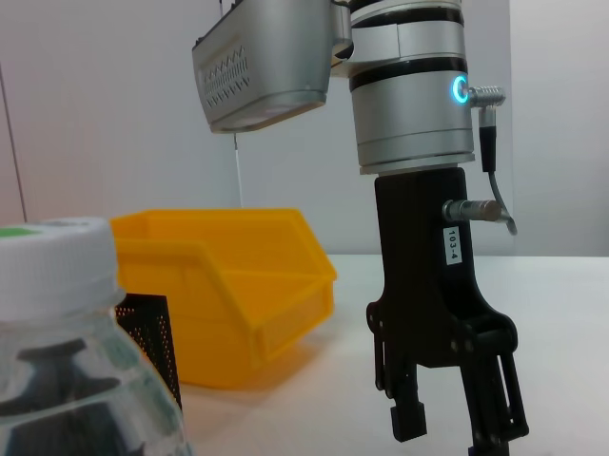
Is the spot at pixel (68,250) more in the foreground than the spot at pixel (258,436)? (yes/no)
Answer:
yes
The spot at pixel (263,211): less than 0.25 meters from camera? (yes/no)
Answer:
no
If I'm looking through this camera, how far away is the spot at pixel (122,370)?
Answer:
0.131 meters
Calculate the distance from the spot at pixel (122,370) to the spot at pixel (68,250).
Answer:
0.031 meters
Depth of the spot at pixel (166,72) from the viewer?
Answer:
0.745 meters
